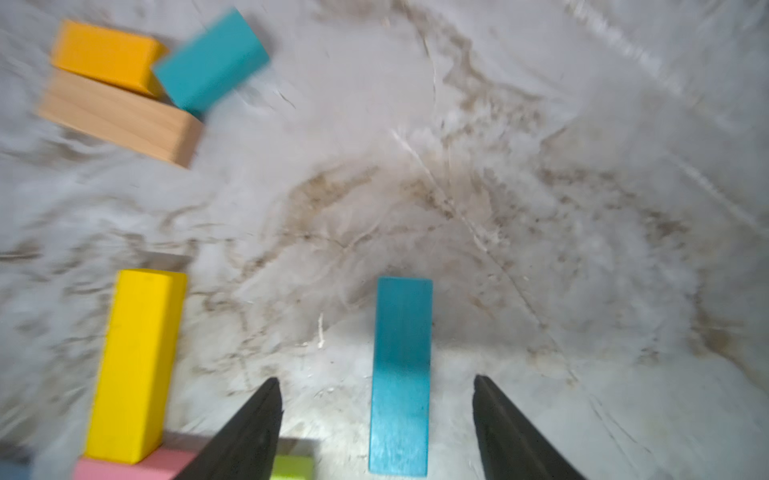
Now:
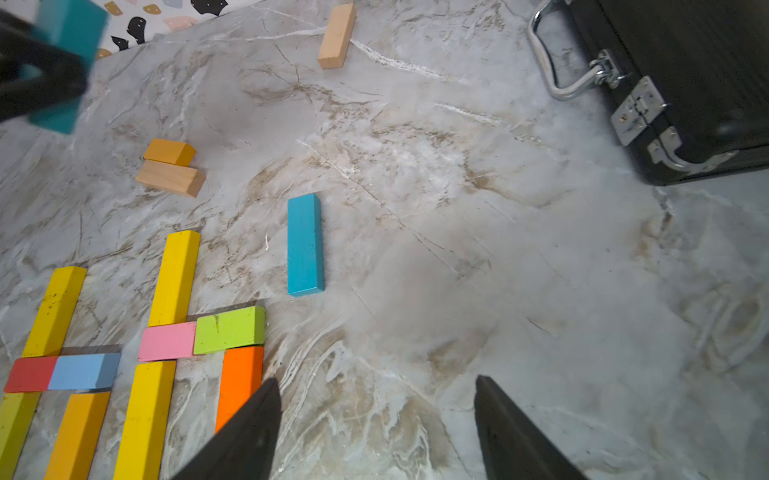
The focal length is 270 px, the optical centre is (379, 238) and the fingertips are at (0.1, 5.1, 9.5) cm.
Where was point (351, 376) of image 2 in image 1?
out of view
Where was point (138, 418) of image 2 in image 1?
out of view
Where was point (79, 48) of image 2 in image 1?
out of view
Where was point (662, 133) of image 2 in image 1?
out of view
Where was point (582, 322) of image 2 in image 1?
out of view
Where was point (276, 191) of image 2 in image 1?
[345, 232]
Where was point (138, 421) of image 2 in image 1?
out of view
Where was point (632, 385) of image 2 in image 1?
out of view
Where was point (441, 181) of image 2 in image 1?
[651, 315]
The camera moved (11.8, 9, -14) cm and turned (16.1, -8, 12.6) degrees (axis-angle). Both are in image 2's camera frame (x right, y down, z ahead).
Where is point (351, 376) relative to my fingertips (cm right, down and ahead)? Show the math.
Same point in image 1: out of view, so can't triangulate
Depth ≈ 21.4 cm
Right of the camera ≈ -2.2 cm
Down from the camera ≈ 10.2 cm
From the fingertips = (right, down, depth) − fingertips = (-2.2, 10.2, 21.4) − (0.1, 5.1, 9.5) = (-2.3, 5.1, 11.9) cm
Between the fingers? no
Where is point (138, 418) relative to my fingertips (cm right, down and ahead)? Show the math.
Same point in image 1: out of view, so can't triangulate
Depth ≈ 22.6 cm
Right of the camera ≈ -20.2 cm
Down from the camera ≈ 14.1 cm
From the fingertips = (right, down, depth) − fingertips = (-20.2, 14.1, 22.6) − (0.1, 5.1, 9.5) = (-20.3, 9.0, 13.1) cm
Between the fingers? no
